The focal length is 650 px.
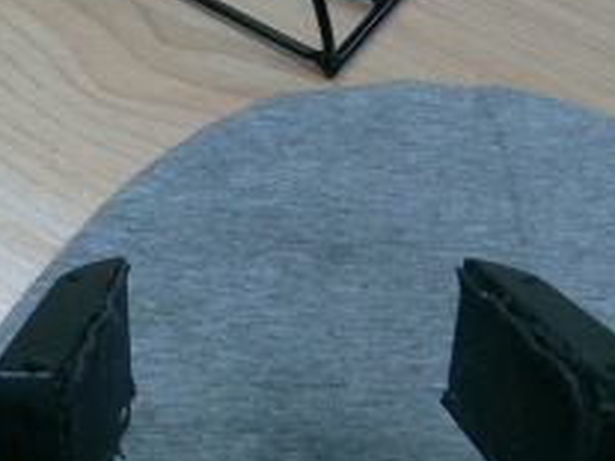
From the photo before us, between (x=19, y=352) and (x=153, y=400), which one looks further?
(x=153, y=400)

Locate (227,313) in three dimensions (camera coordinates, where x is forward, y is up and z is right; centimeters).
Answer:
(14.6, -1.9, -1.8)

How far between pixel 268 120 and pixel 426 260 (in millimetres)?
53

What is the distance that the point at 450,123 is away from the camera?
0.594 ft

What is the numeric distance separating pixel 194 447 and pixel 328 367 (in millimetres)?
34

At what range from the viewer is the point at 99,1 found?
0.197 metres

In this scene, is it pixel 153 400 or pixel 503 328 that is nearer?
pixel 503 328

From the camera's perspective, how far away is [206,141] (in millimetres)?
164

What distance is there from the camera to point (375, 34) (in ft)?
0.672

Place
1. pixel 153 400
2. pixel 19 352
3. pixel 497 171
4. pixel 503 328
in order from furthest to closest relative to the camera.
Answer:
pixel 497 171 > pixel 153 400 > pixel 503 328 > pixel 19 352

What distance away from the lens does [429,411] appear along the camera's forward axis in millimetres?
141

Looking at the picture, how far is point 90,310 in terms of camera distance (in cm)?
7.9

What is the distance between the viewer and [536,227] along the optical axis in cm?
16.9

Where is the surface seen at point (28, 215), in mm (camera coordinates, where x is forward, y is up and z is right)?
(156, 4, -70)

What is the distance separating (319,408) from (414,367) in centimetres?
2.4

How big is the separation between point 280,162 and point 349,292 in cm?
3.8

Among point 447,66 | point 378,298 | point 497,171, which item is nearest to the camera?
point 378,298

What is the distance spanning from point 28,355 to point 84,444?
0.013 metres

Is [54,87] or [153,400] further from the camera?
[54,87]

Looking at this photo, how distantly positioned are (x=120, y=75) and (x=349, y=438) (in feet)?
0.387

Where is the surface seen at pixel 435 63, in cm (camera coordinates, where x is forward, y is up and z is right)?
(20.1, 5.0, 3.8)

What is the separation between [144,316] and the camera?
0.466 ft

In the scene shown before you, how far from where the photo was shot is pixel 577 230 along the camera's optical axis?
0.169 meters
